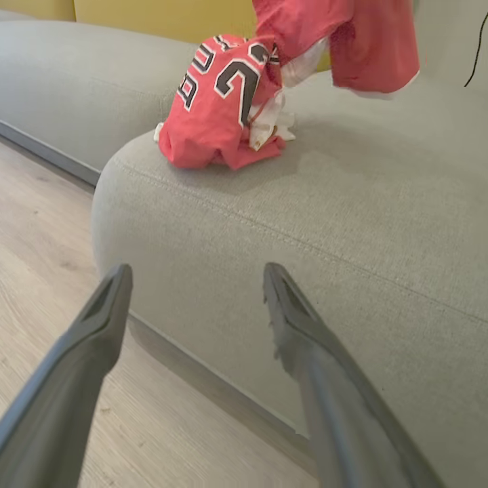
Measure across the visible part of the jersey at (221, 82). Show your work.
Physical size ≈ 13.5 cm
Endpoints: (221, 35), (221, 163)
Apparent size = 163 − 35 = 128 px
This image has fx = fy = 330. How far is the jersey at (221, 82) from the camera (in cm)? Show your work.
Distance from the camera = focal length × physical size ÷ apparent size = 330 × 13.5 ÷ 128 = 34.8 cm
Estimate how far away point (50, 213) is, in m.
0.89
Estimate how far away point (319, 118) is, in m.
0.49
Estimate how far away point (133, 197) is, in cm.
40.6
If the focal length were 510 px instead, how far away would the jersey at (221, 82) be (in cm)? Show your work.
Distance from the camera = focal length × physical size ÷ apparent size = 510 × 13.5 ÷ 128 = 53.8 cm
